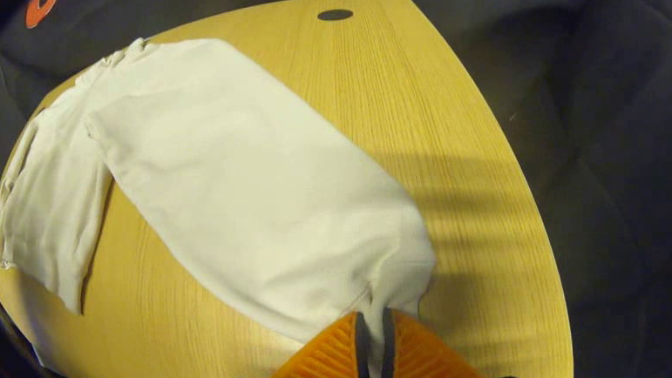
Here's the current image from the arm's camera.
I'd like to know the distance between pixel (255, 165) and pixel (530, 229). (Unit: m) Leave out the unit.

0.207

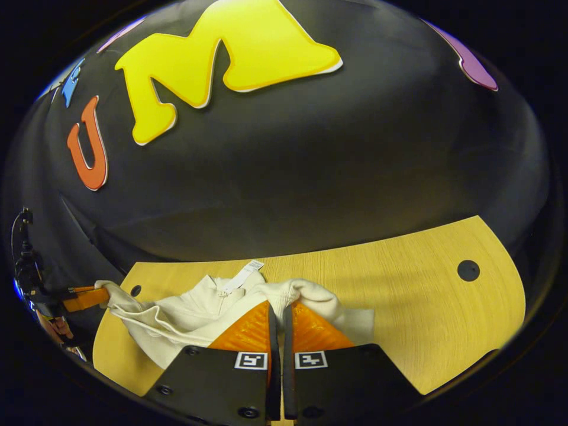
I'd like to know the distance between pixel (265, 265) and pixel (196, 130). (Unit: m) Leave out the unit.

0.337

